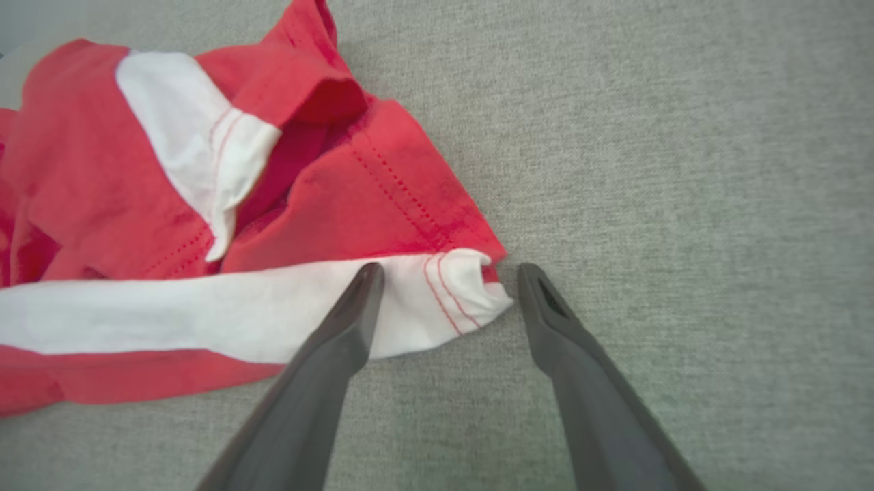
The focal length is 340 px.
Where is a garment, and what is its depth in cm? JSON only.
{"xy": [102, 170], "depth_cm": 10.0}
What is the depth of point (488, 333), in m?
0.101
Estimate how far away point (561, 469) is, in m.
0.089
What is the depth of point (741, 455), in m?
0.080
